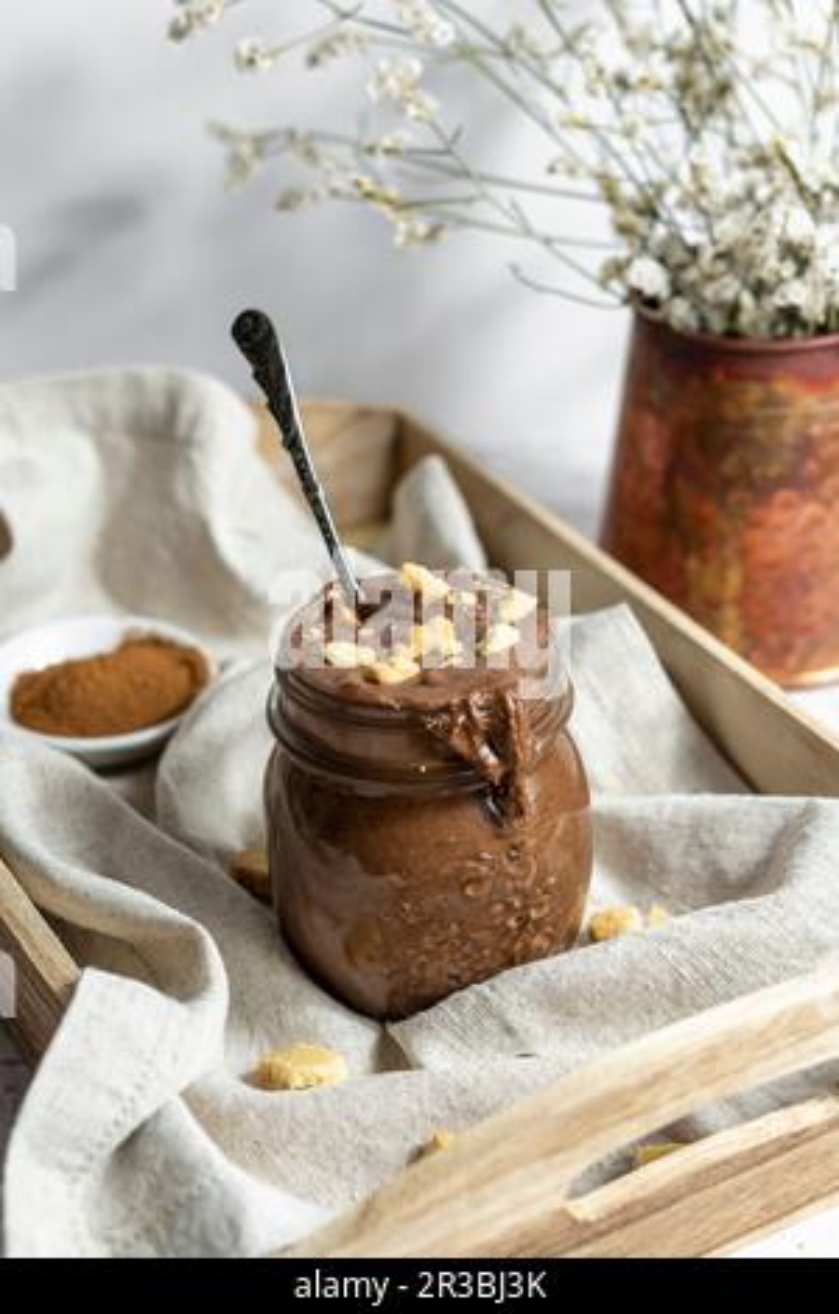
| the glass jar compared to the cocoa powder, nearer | glass jar |
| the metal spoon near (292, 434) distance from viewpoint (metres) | 0.740 |
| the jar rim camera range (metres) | 0.706 |
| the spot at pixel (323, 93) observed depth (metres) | 1.009 |
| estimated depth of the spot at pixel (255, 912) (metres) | 0.779 |
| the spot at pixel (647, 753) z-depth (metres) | 0.848 |
